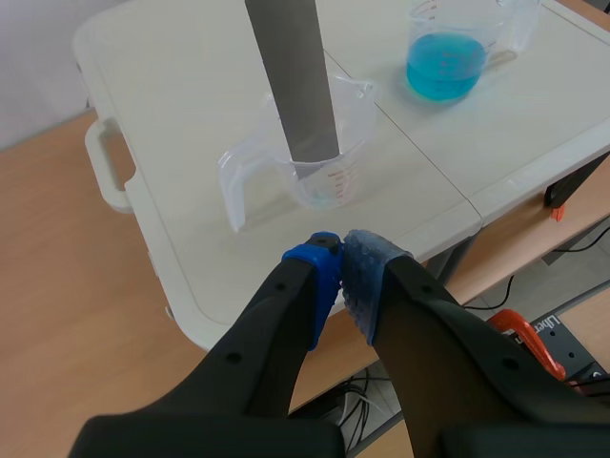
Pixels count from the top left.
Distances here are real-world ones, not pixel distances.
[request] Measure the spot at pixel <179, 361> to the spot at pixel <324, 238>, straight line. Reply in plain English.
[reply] It comes to 0.455m.
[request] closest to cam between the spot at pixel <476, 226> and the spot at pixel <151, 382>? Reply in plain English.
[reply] That would be the spot at pixel <476, 226>.
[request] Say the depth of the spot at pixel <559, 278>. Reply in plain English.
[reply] It's about 1.122m away.
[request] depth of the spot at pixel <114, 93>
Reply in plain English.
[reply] Maybe 0.445m.
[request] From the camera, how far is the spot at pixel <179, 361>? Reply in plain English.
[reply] It's about 0.505m away.
